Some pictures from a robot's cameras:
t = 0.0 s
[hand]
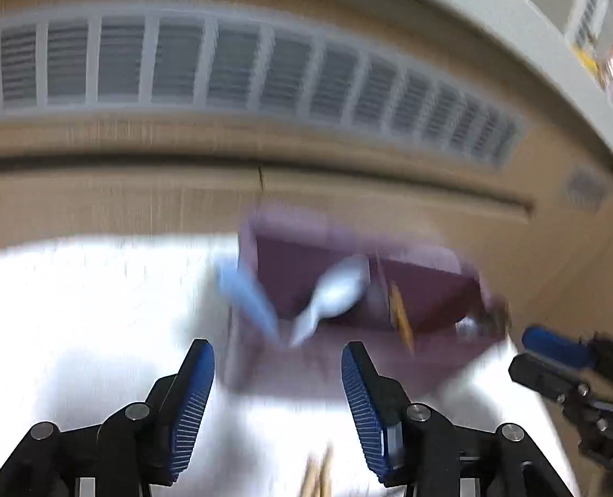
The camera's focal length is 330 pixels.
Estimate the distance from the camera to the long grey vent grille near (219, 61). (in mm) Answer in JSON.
{"result_mm": 187}

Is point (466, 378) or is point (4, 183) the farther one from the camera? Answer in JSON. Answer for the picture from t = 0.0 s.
{"result": "point (466, 378)"}

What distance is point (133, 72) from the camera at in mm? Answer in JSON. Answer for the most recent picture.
{"result_mm": 171}

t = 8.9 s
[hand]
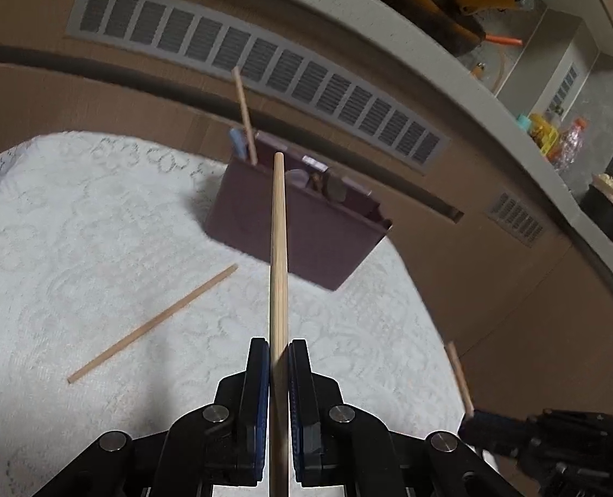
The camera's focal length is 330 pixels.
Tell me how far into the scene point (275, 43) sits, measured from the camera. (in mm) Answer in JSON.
{"result_mm": 363}

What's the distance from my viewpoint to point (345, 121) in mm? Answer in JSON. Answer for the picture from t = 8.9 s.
{"result_mm": 457}

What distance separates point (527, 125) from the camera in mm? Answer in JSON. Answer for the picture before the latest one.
{"result_mm": 309}

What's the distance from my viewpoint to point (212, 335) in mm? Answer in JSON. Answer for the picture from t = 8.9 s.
{"result_mm": 267}

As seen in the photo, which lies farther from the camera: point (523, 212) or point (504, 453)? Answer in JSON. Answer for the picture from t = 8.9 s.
{"result": "point (523, 212)"}

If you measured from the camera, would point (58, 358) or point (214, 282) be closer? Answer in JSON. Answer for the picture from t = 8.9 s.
{"result": "point (58, 358)"}

